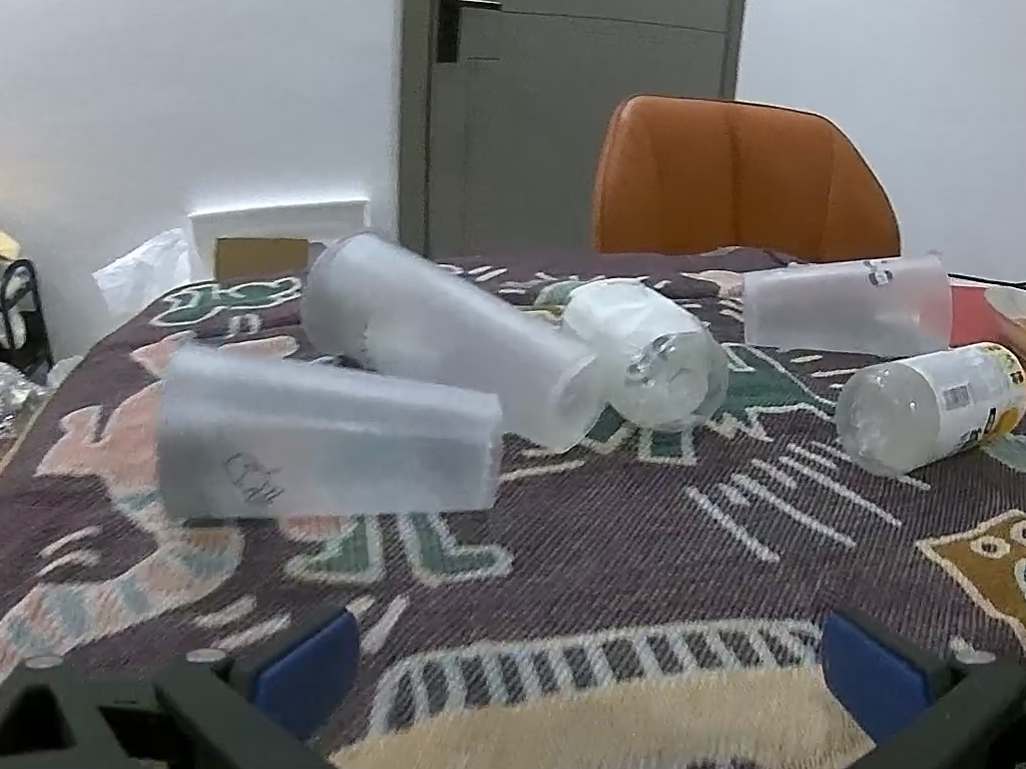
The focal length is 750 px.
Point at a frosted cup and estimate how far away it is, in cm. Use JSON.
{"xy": [254, 434], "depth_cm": 28.1}
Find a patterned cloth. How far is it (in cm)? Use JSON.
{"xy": [603, 641], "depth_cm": 27.3}
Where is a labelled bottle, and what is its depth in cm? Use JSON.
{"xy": [902, 416], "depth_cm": 36.1}
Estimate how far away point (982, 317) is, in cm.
67.5
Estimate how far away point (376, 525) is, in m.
0.324
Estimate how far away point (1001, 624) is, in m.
0.284
